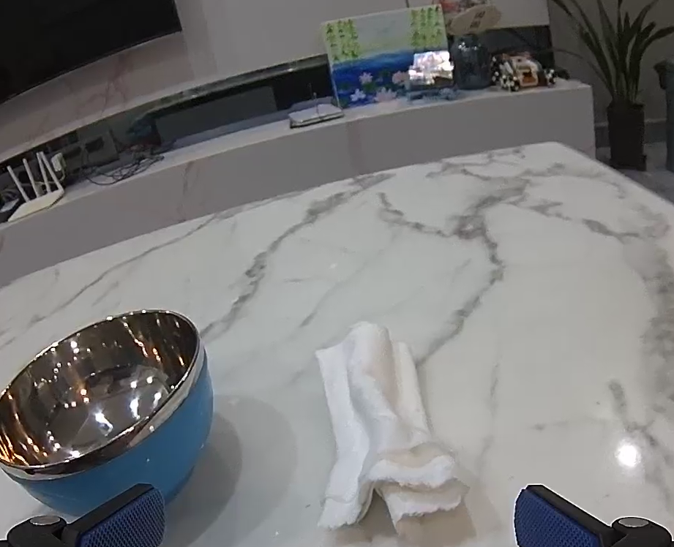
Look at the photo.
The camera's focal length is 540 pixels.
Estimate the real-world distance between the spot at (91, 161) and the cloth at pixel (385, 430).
6 feet
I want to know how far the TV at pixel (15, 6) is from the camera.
4 feet
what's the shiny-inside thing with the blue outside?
a metal-lined bowl
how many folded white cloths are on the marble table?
one
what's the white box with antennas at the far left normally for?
providing Wi-Fi
